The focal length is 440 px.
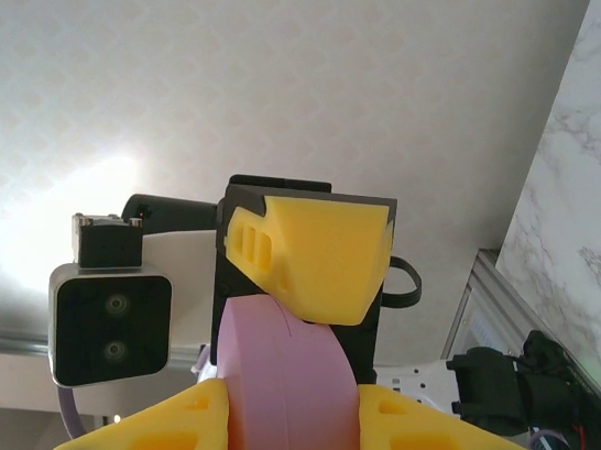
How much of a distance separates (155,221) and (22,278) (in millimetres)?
680

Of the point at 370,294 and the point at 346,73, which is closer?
the point at 370,294

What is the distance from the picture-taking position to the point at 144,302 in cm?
16.0

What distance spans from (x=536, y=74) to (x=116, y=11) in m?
0.619

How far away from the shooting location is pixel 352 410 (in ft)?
0.262

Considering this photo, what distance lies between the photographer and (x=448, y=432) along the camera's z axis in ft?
0.228

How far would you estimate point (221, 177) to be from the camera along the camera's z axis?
0.702 metres

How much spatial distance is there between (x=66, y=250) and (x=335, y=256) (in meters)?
0.767

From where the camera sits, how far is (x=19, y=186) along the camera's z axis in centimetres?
69.5

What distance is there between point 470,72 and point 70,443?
0.713m

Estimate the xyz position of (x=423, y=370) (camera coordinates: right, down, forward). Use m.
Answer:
(0.142, 0.168, 0.499)

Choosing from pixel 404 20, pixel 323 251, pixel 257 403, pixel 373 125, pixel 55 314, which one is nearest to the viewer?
pixel 257 403

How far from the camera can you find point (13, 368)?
1.937 meters

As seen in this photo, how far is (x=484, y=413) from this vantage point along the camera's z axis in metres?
0.454

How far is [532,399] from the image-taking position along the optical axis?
47.8 cm

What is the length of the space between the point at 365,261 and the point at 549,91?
716mm

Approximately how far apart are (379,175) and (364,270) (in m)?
0.630

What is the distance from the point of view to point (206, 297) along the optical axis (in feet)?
0.599

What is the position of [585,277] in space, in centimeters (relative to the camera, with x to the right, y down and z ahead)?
(33.7, 6.3, 51.5)

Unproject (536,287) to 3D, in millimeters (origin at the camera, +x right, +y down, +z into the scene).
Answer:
(328, 88, 605)

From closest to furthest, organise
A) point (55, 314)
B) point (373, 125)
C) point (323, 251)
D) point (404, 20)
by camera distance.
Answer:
1. point (323, 251)
2. point (55, 314)
3. point (404, 20)
4. point (373, 125)

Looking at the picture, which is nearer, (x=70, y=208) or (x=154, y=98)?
(x=154, y=98)

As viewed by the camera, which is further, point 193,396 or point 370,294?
point 370,294
